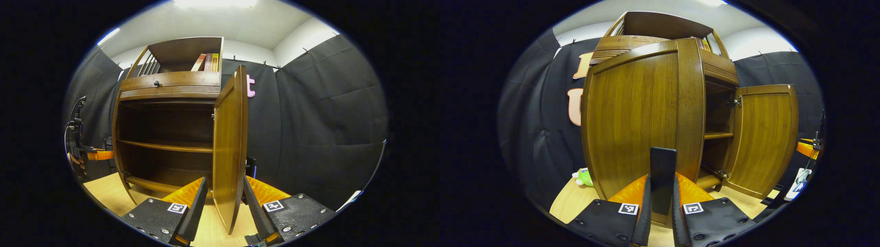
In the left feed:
1. camera to the surface at 207,117 distance pls
Round it.
approx. 31 inches
2. Looking at this photo, what's the depth of the wooden shoe cabinet seen at 170,84? Round it.
approx. 16 inches
3. Using depth, how far is the surface at 207,117 from the wooden shoe cabinet seen at 170,84? Round it.
approx. 16 inches
4. How far is the drawer knob seen at 157,83 away from the surface at 140,113? Round it.
approx. 17 inches
5. is the surface at 252,74 behind the drawer knob seen at 157,83 depth-wise
yes
6. I want to know how far the surface at 156,135 is from the camera. Round it.
approx. 29 inches
7. What's the z-distance of the surface at 155,158 from the camera? Round it.
approx. 31 inches
